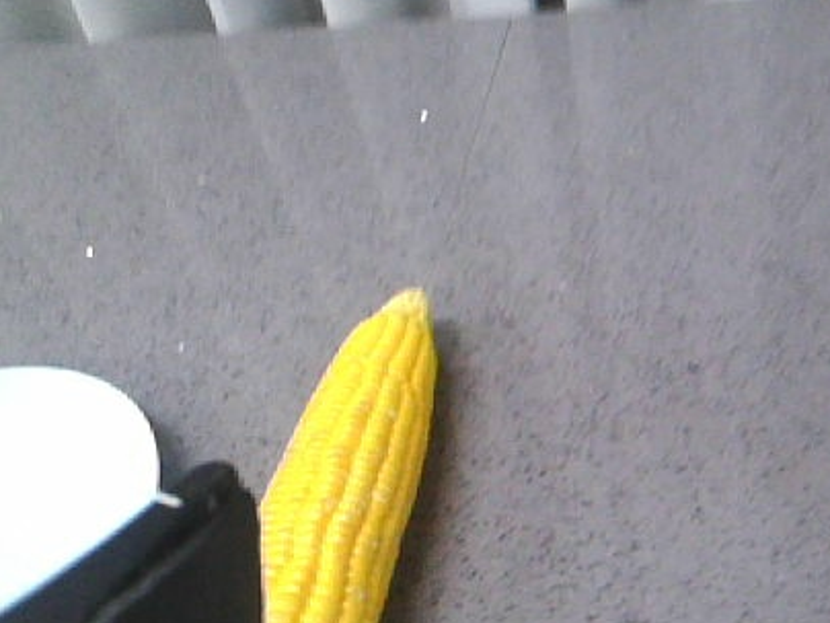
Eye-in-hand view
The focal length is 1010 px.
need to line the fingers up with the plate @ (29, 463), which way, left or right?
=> Left
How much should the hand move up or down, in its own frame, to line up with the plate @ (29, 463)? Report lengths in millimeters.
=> Down: 153 mm
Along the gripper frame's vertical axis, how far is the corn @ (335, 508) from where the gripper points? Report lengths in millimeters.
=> Down: 117 mm
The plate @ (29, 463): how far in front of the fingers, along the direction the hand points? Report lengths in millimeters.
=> 255 mm
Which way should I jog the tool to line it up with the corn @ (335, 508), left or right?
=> Left
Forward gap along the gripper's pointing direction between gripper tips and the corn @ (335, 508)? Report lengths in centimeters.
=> 17.1 cm
